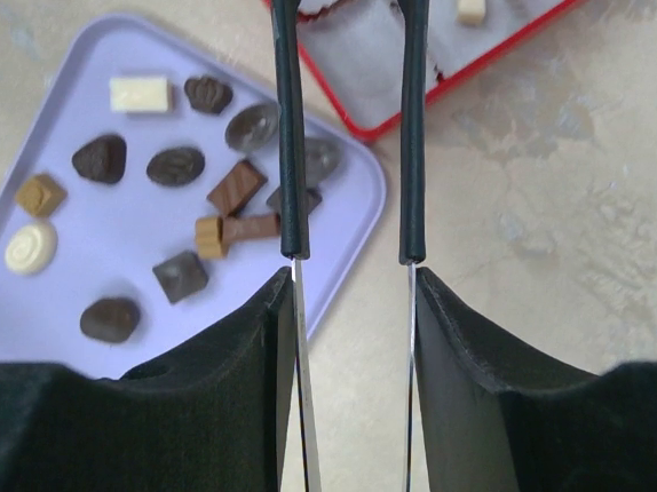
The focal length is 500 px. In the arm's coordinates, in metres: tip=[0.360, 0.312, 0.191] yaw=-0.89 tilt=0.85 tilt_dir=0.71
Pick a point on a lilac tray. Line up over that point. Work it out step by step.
Lilac tray: pixel (124, 223)
Where the gripper would land: (368, 237)
Error right in the image ≈ -0.162 m
Error up in the image ≈ 0.009 m
Image right, in the arm's axes = (cos(yaw), sin(yaw)) = (cos(-0.89), sin(-0.89)) = (0.629, -0.777)
Image up, in the arm's axes = (-sin(yaw), cos(yaw)) = (0.777, 0.629)
Move = error right * image right + error up * image up = -0.162 * (0.629, -0.777) + 0.009 * (0.777, 0.629) = (-0.095, 0.132) m
New position = tip + move = (0.360, 0.312) + (-0.095, 0.132) = (0.265, 0.444) m
Distance to move = sqrt((-0.095)^2 + 0.132^2) = 0.163 m
Already lined up (within 0.02 m)? 0.163 >= 0.02, so no
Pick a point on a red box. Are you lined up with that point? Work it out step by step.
Red box: pixel (363, 136)
Where the gripper would land: (368, 237)
Error right in the image ≈ -0.002 m
Error up in the image ≈ 0.057 m
Image right, in the arm's axes = (cos(yaw), sin(yaw)) = (cos(-0.89), sin(-0.89)) = (0.629, -0.777)
Image up, in the arm's axes = (-sin(yaw), cos(yaw)) = (0.777, 0.629)
Move = error right * image right + error up * image up = -0.002 * (0.629, -0.777) + 0.057 * (0.777, 0.629) = (0.043, 0.037) m
New position = tip + move = (0.360, 0.312) + (0.043, 0.037) = (0.403, 0.349) m
Distance to move = sqrt(0.043^2 + 0.037^2) = 0.057 m
Lined up (within 0.02 m)? 0.057 >= 0.02, so no
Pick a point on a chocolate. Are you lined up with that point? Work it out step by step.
Chocolate: pixel (100, 157)
Where the gripper would land: (368, 237)
Error right in the image ≈ -0.168 m
Error up in the image ≈ 0.051 m
Image right, in the arm's axes = (cos(yaw), sin(yaw)) = (cos(-0.89), sin(-0.89)) = (0.629, -0.777)
Image up, in the arm's axes = (-sin(yaw), cos(yaw)) = (0.777, 0.629)
Move = error right * image right + error up * image up = -0.168 * (0.629, -0.777) + 0.051 * (0.777, 0.629) = (-0.066, 0.163) m
New position = tip + move = (0.360, 0.312) + (-0.066, 0.163) = (0.294, 0.475) m
Distance to move = sqrt((-0.066)^2 + 0.163^2) = 0.176 m
Lined up (within 0.02 m)? 0.176 >= 0.02, so no
